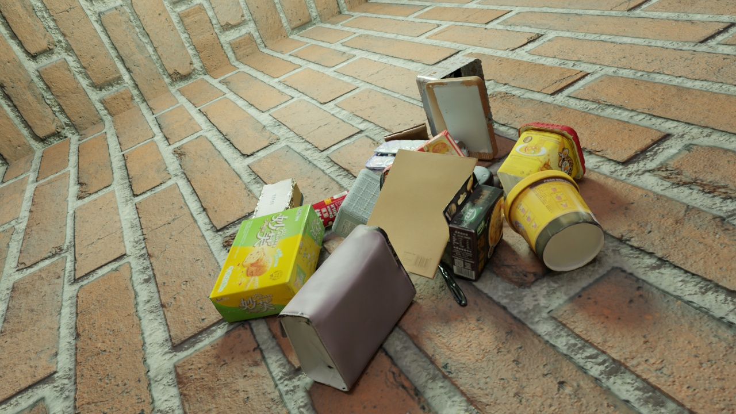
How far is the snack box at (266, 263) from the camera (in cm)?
95.8
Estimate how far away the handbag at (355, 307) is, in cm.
75.5
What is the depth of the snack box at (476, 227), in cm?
82.0
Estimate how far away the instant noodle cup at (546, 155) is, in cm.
93.0
